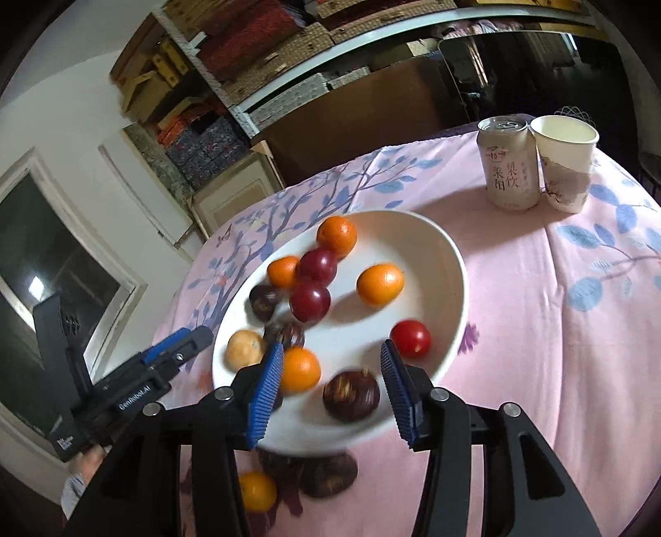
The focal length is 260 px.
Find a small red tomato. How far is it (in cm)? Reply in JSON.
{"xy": [410, 338], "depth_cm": 15.8}
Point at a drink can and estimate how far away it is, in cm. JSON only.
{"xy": [510, 163], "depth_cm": 17.5}
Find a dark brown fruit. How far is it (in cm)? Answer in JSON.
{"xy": [351, 394], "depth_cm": 15.4}
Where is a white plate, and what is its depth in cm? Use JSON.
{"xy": [437, 264], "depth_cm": 20.0}
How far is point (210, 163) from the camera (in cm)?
124.7
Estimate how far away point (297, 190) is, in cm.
52.1
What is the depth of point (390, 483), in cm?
12.5
